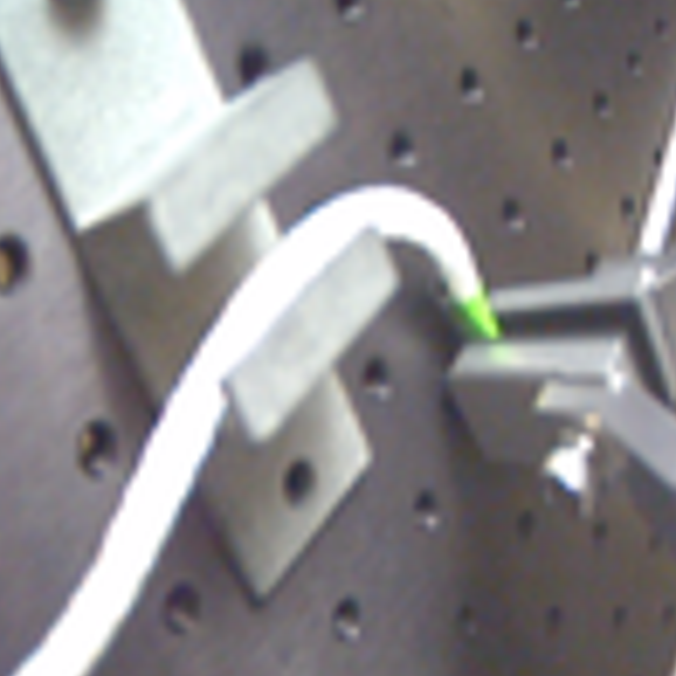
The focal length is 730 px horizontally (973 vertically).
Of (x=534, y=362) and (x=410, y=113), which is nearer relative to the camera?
(x=534, y=362)

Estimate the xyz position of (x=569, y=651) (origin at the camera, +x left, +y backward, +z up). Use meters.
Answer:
(-0.062, -0.179, -0.062)

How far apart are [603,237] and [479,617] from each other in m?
0.085

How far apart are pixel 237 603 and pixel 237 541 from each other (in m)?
0.010

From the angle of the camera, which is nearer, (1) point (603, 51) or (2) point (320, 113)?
(2) point (320, 113)

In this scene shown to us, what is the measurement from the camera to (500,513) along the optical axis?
0.160m

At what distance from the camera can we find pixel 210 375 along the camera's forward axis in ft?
0.315

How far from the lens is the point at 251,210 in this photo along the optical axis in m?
0.116

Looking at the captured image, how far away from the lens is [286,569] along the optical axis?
0.125m

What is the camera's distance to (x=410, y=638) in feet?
0.470

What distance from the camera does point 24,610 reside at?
0.096 metres

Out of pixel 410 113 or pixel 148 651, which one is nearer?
pixel 148 651

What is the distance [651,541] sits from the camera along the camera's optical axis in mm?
209

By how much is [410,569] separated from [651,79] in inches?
5.64

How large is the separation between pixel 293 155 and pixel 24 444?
4.9 cm

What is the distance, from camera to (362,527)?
0.444 feet

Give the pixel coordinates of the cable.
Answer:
(210, 389)

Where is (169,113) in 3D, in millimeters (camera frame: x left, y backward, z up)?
(26, -108, 26)

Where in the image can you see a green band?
(472, 313)
